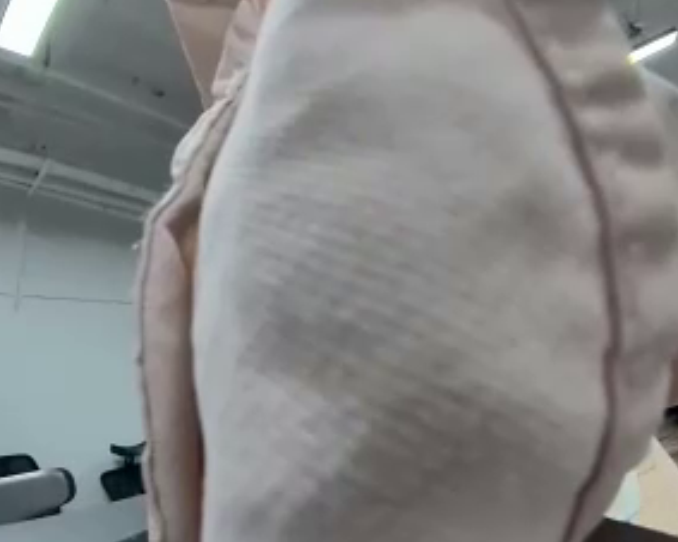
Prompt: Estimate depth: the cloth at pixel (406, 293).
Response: Depth: 11.4 centimeters.

